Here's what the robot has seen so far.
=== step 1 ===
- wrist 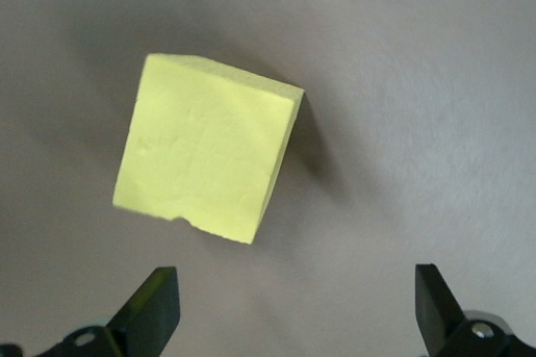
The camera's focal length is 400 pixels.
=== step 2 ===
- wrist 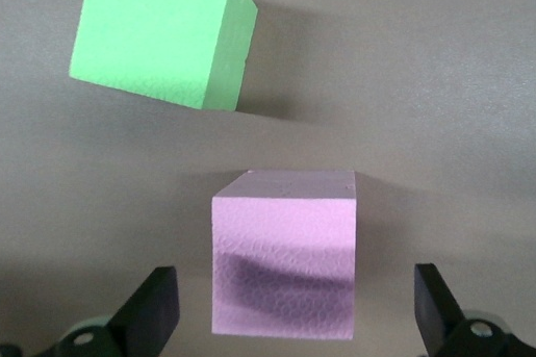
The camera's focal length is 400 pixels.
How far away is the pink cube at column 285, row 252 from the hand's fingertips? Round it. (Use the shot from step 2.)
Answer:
0.01 metres
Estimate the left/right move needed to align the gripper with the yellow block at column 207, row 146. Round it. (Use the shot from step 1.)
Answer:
left 0.04 metres
